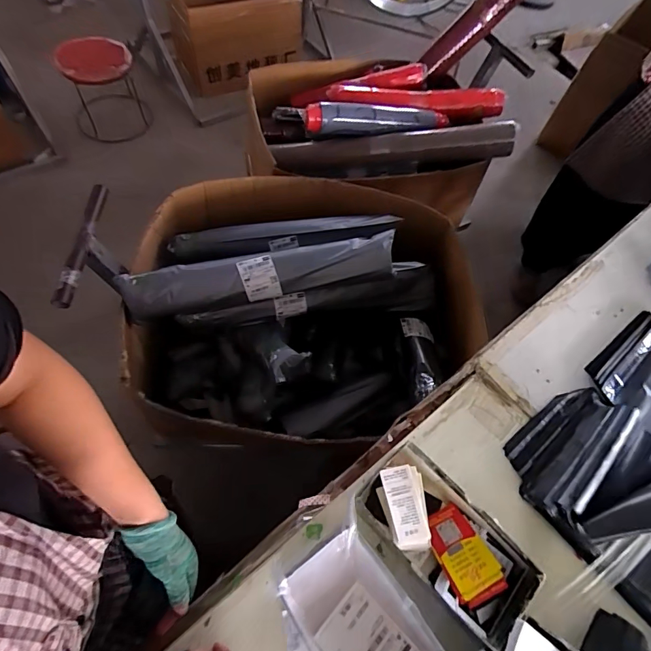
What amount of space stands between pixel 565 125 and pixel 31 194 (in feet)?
8.02

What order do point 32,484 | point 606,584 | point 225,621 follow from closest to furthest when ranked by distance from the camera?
point 32,484 → point 225,621 → point 606,584

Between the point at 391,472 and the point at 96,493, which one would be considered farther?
the point at 391,472

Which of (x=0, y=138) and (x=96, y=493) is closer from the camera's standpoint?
(x=96, y=493)

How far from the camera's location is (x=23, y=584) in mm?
266

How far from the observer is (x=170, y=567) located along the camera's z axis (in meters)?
0.44

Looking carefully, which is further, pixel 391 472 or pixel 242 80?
pixel 242 80

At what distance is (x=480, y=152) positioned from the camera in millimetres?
1252

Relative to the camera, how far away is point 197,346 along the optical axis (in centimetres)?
107.6

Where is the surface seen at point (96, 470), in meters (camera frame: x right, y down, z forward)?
(-0.238, 0.151, 0.425)

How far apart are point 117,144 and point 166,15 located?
542mm

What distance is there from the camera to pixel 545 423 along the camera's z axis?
2.064ft

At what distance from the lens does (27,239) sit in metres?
1.42

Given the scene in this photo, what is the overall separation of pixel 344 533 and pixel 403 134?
116.1 centimetres

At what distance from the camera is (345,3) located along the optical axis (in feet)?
7.05

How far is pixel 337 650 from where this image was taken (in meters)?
0.46

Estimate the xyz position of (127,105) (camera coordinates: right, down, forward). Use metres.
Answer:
(-0.834, -0.925, 1.716)

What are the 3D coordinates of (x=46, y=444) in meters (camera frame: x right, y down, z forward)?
(-0.274, 0.117, 0.402)

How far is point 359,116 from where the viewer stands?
1.21m

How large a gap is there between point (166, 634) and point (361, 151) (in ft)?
4.04

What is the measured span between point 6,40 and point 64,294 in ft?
4.87

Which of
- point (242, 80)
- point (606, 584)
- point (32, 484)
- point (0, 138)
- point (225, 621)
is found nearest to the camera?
point (32, 484)

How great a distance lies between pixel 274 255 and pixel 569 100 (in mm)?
2040
